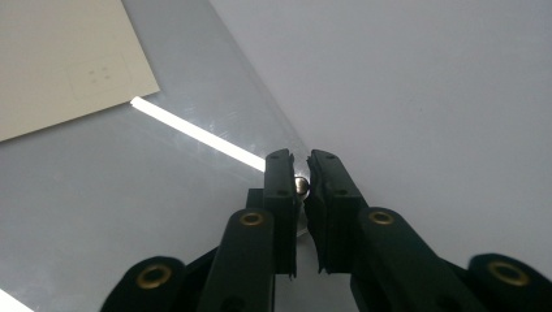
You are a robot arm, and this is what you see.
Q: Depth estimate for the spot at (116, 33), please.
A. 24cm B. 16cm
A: B. 16cm
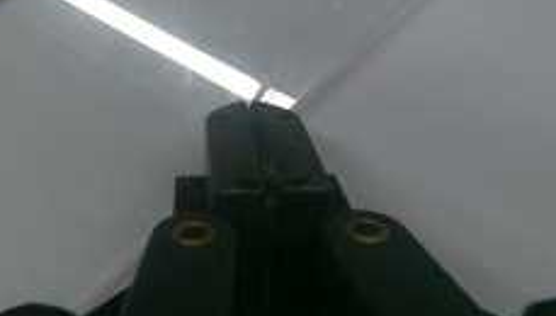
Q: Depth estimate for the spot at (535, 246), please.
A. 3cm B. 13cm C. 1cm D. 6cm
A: B. 13cm
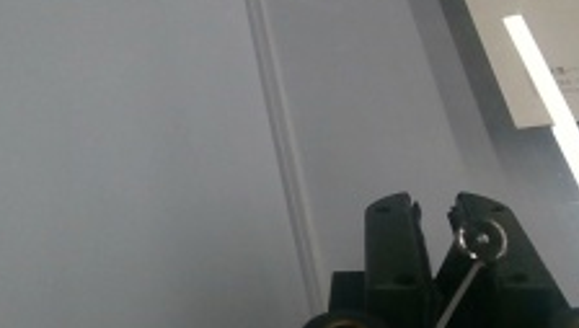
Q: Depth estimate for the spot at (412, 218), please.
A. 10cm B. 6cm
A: A. 10cm
